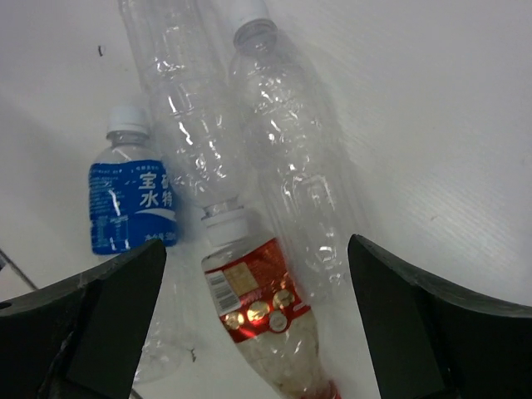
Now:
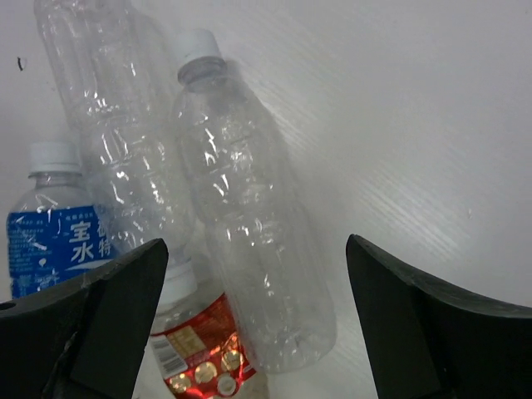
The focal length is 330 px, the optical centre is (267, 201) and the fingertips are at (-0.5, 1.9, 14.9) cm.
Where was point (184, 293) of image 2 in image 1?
[237, 233]
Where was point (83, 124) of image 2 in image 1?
[153, 82]
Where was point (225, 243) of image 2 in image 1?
[275, 189]
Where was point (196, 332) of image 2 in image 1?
[250, 269]
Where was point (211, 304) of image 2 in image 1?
[264, 244]
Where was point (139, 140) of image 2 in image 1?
[199, 92]
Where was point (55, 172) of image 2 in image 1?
[127, 131]
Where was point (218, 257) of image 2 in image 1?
[269, 200]
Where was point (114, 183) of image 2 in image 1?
[177, 131]
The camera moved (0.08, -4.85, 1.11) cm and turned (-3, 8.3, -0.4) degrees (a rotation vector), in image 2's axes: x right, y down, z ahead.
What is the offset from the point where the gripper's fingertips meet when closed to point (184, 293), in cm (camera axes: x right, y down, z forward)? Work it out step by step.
Match in image 1: (237, 233)
Lens distortion: small
Without the rotation = (237, 233) rotated by (3, -8.3, 0.4) degrees = (188, 216)
Shift in y = 216 − 293 = -77 px
Pixels from centre = 216 − 201 = 15 px
Depth = (focal length × move down − pixels from centre × move ahead) ÷ shift = (330 × (-4.85) − 15 × 1.11) ÷ (-77) = (-1600.5 − 16.65) ÷ (-77) = -1617.15 ÷ (-77) = 21.0 cm
Right of the camera = (x − centre x) × depth ÷ focal length = (184 − 267) × 21.0 ÷ 330 = -5.3 cm
Down from the camera = (y − centre y) × depth ÷ focal length = (293 − 201) × 21.0 ÷ 330 = 5.9 cm
Offset = (right, down, depth) − fingertips = (-5.3, 5.9, 21.0) − (-0.5, 1.9, 14.9) = (-4.8, 4.0, 6.1) cm
Between the fingers? no
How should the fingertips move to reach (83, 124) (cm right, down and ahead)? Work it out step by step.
Match in image 1: (153, 82)
Lens distortion: small
Without the rotation = (153, 82) rotated by (3, -8.3, 0.4) degrees = (94, 52)
Shift in y = 52 − 124 = -72 px
Pixels from centre = 52 − 201 = -149 px
Depth = (focal length × move down − pixels from centre × move ahead) ÷ shift = (330 × (-4.85) − (-149) × 1.11) ÷ (-72) = (-1600.5 − (-165.39)) ÷ (-72) = -1435.11 ÷ (-72) = 19.9 cm
Right of the camera ≈ -11.2 cm
Down from the camera ≈ -4.8 cm
Offset = (right, down, depth) − fingertips = (-11.2, -4.8, 19.9) − (-0.5, 1.9, 14.9) = (-10.7, -6.7, 5.0) cm
Between the fingers? no
